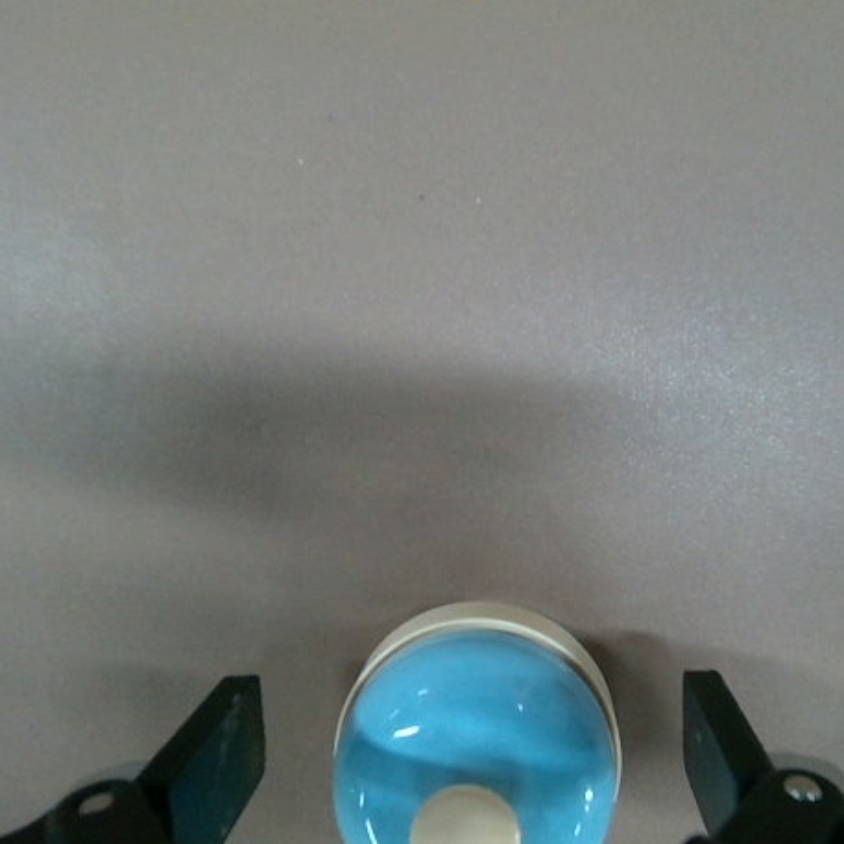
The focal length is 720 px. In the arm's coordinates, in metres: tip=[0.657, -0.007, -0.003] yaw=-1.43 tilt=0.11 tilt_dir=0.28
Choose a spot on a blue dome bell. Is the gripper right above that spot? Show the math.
Blue dome bell: at (475, 752)
Spot straight below the gripper: (472, 685)
Error right in the image ≈ 0.003 m
Error up in the image ≈ -0.001 m
Image right, in the arm's axes = (cos(yaw), sin(yaw)) = (cos(-1.43), sin(-1.43)) = (0.140, -0.990)
Image up, in the arm's axes = (-sin(yaw), cos(yaw)) = (0.990, 0.140)
Move = error right × image right + error up × image up = 0.003 × (0.140, -0.990) + (-0.001) × (0.990, 0.140) = (-0.001, -0.003) m
Goal = tip + move = (0.657, -0.007) + (-0.001, -0.003) = (0.656, -0.010) m
Distance to move = √((-0.001)² + (-0.003)²) = 0.003 m
Lined up (within 0.02 m)? 0.003 < 0.02, so yes
